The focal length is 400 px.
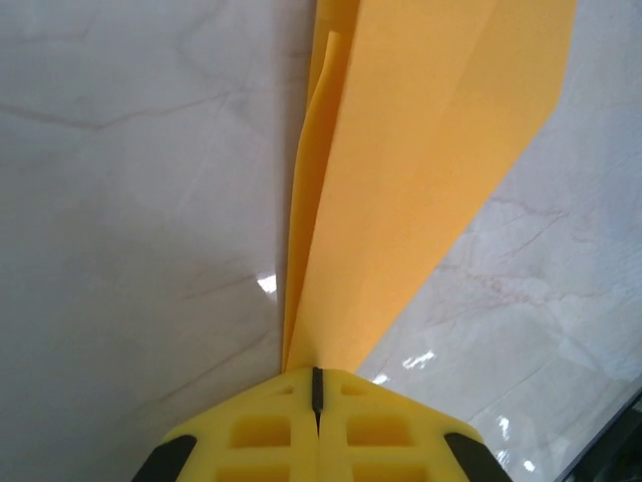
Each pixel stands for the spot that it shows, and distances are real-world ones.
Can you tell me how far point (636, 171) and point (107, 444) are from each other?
0.232 metres

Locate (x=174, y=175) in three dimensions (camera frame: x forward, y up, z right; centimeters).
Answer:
(6.6, 1.1, -2.4)

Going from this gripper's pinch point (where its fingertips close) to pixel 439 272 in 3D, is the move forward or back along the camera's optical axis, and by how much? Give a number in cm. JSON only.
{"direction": "forward", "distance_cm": 2.2}

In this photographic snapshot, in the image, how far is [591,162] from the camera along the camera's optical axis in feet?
0.509

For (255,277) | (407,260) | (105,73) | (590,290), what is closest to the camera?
(105,73)

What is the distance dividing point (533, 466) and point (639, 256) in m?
0.128

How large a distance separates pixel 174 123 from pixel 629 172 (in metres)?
0.205

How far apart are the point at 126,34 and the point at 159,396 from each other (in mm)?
62

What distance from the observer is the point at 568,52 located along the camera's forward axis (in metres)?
0.128

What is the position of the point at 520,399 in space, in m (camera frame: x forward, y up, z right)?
(0.169, -0.068, 0.089)

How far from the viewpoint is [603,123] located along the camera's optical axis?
0.504 ft

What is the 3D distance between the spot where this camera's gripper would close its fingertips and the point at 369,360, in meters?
0.019

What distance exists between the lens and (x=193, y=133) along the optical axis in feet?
0.217

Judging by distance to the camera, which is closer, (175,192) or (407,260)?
(175,192)

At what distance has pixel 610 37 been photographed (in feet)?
0.461

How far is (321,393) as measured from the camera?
7.6 centimetres

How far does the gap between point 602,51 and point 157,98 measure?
157 mm

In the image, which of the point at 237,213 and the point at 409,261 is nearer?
the point at 237,213

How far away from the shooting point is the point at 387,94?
0.290 ft

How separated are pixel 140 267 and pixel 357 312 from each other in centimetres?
5.3

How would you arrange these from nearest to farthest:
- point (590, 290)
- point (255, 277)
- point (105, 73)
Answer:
point (105, 73)
point (255, 277)
point (590, 290)

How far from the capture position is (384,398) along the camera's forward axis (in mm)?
74

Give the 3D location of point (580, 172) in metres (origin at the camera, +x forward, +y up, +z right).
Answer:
(0.152, 0.027, 0.103)

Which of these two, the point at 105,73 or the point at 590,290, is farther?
the point at 590,290

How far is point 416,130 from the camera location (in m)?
0.096

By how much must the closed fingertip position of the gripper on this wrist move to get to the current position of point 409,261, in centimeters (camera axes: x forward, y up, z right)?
(1.4, 3.0, 2.5)

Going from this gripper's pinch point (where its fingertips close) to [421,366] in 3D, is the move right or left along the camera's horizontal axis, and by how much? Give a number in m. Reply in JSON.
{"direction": "right", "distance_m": 0.032}
